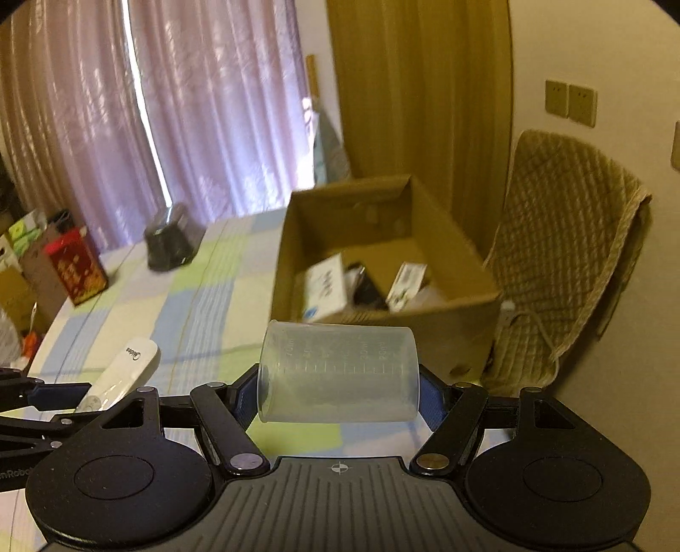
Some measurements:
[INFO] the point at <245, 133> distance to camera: 135.4 centimetres
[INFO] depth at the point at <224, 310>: 49.4 centimetres
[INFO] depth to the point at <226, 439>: 6.4 centimetres
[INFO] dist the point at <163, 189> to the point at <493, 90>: 151.7 centimetres
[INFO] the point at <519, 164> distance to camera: 67.7 centimetres
